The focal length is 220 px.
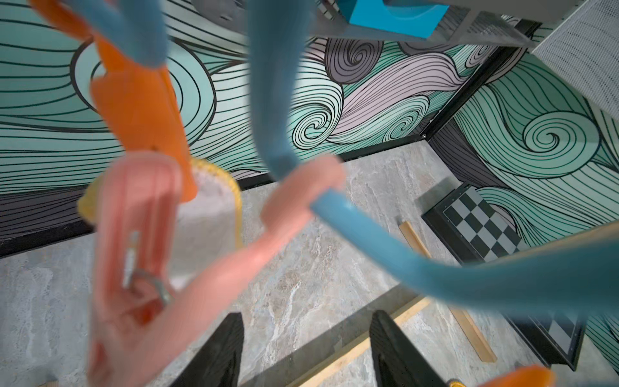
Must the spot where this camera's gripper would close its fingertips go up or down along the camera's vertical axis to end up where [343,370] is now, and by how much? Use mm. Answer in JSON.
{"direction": "down", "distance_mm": 201}

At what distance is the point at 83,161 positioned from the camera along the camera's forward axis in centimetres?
28.6

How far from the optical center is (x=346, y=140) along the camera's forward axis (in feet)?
1.875

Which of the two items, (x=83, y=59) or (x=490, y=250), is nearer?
(x=83, y=59)

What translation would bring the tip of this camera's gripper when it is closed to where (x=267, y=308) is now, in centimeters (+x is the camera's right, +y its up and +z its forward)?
(-6.1, -11.8, 25.3)

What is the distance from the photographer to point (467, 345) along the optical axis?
1.351 feet

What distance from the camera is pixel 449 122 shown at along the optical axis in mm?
697

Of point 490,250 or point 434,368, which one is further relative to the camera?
point 490,250

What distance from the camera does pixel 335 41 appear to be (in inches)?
13.03

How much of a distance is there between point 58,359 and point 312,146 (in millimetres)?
505

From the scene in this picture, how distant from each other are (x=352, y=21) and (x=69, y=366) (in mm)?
450

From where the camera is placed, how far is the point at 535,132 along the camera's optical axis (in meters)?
0.542

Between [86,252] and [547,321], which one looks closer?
[86,252]

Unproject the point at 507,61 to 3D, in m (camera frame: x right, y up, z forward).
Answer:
(0.517, 0.325, 0.553)

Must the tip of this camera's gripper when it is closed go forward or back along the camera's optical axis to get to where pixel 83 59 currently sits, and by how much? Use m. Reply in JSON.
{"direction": "forward", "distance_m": 0.115}

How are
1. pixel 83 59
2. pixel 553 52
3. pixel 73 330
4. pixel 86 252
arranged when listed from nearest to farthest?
pixel 83 59
pixel 73 330
pixel 86 252
pixel 553 52

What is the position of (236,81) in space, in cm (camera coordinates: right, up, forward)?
(-9.8, 15.3, 30.5)

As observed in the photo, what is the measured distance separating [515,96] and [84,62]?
33.15 inches

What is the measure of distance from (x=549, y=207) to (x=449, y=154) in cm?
27.2

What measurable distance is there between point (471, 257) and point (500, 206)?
0.282 meters

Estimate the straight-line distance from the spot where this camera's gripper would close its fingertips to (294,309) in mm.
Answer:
293

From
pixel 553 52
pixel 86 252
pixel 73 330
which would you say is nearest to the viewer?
pixel 73 330

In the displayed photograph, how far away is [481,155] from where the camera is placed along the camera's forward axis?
64.9 centimetres

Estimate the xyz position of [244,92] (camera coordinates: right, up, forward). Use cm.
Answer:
(-9.2, 14.8, 32.5)

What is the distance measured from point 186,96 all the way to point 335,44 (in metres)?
0.232

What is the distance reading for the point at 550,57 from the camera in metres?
0.429

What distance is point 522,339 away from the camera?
45.1 cm
